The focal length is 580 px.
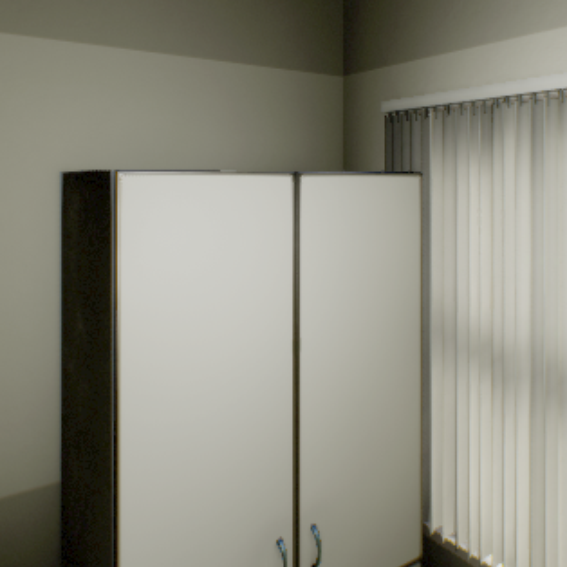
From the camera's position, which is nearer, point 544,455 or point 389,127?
point 544,455

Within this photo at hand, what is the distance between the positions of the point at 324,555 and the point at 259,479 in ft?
1.39

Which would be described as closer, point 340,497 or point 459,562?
point 340,497

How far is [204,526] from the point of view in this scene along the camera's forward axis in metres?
1.87

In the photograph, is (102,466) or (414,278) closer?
(102,466)

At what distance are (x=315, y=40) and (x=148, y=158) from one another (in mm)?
1011

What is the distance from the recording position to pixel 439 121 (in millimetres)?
2198

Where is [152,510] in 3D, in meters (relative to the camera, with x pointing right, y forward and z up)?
(-0.37, 1.76, -0.61)

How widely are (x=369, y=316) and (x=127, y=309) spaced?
2.98ft

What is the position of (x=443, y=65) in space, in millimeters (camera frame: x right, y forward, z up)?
(646, 2219, 883)

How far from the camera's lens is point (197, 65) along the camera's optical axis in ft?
7.45

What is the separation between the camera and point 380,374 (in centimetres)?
221

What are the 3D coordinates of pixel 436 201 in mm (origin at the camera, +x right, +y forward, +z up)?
(595, 2241, 334)

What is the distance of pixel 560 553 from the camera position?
80.0 inches

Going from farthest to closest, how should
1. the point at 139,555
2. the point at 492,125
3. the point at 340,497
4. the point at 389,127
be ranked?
the point at 389,127 > the point at 340,497 > the point at 492,125 > the point at 139,555

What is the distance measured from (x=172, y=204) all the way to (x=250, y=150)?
3.07 ft

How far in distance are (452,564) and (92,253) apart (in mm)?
1897

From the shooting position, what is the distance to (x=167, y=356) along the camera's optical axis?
5.60 ft

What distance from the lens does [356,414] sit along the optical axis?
217 centimetres

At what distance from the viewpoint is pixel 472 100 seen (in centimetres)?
200

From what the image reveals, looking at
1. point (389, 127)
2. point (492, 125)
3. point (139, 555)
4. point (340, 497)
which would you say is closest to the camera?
point (139, 555)

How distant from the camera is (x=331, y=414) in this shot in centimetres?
210

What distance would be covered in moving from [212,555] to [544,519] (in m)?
1.04
